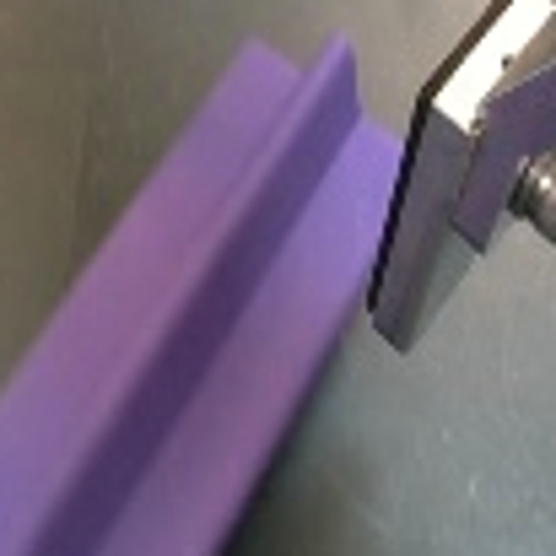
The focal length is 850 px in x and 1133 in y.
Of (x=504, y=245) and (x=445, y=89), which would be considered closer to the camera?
(x=445, y=89)

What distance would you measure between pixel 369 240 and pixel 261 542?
0.160ft

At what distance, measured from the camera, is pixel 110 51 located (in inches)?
8.30

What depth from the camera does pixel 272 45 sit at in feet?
0.707

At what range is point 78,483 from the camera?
0.416 ft

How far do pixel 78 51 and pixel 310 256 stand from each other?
0.283ft

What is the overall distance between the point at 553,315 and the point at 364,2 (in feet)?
0.253

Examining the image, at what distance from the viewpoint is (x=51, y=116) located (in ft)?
0.662

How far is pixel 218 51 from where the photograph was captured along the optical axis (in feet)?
0.700

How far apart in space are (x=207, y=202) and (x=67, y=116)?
0.059m

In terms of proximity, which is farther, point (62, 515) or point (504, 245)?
point (504, 245)

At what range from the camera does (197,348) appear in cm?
14.4

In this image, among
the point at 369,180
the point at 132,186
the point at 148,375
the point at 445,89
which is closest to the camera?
the point at 445,89

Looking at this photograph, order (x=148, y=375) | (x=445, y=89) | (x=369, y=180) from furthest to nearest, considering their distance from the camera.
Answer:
1. (x=369, y=180)
2. (x=148, y=375)
3. (x=445, y=89)

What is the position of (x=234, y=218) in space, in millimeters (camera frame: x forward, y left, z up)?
(145, 8, 8)

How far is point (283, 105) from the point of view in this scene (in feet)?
0.515

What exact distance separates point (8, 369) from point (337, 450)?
0.231 feet

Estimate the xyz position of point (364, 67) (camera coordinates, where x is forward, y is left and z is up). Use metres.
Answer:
(0.215, -0.021, 0.040)

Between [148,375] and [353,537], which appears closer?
[148,375]

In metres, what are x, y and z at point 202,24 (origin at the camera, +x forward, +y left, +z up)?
(0.216, 0.020, 0.049)

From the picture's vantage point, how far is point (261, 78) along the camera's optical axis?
0.175 m

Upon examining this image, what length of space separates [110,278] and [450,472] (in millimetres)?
74

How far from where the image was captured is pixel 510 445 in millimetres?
179
